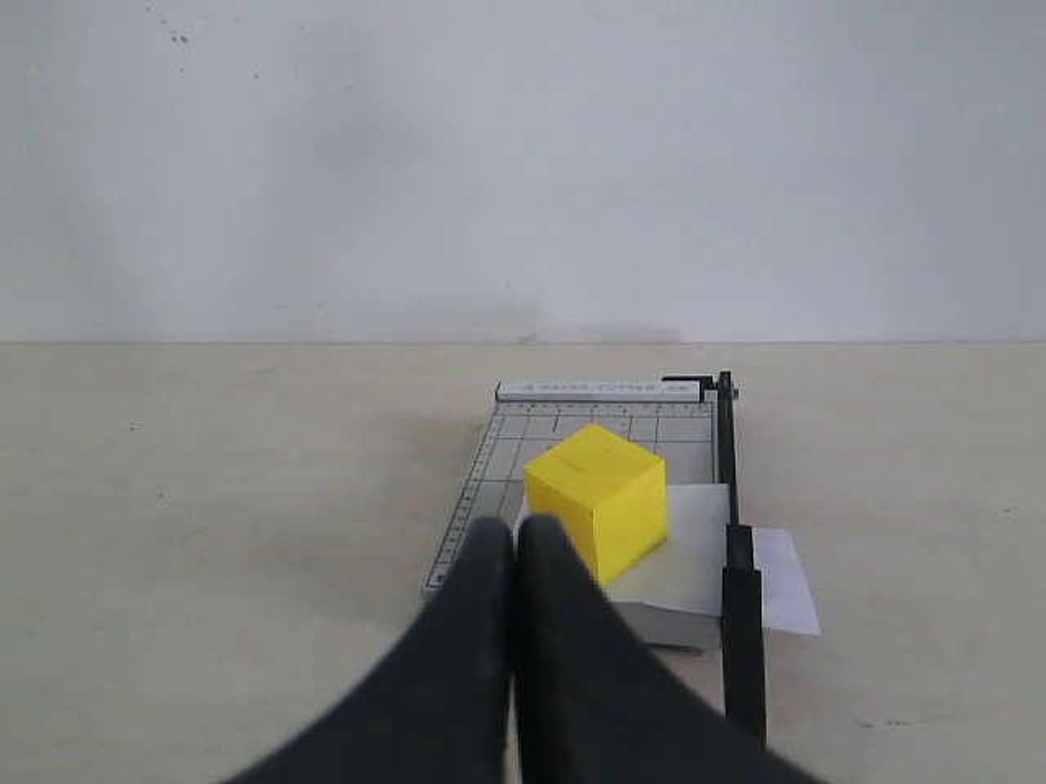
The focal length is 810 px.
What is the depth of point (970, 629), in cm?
46.2
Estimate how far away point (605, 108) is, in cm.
67.8
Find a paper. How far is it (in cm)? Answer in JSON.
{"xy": [677, 579], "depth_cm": 47.3}
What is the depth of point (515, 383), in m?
0.669
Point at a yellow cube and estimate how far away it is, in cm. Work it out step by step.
Position in the image: (597, 481)
Opposite edges: (558, 444), (655, 546)
Apparent span = √((655 - 558)² + (546 - 444)²) = 141 px
Actual span ≈ 8.4 cm
Distance = focal length · actual span / apparent span = 810 · 8.4 / 141 = 48.3 cm
